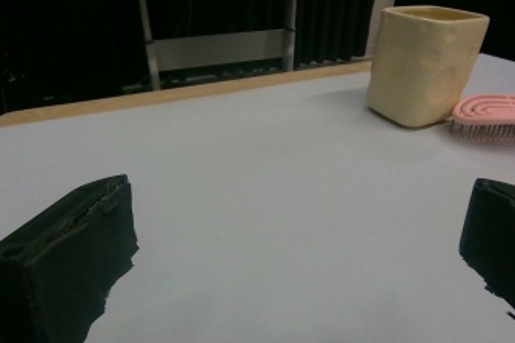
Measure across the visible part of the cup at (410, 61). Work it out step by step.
True span ≈ 9.9 cm
Edges: (374, 53), (468, 76)
Apparent span = sqrt((468 - 374)^2 + (76 - 53)^2) = 97 px
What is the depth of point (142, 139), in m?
0.333
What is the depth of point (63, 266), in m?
0.062
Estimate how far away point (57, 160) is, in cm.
29.7
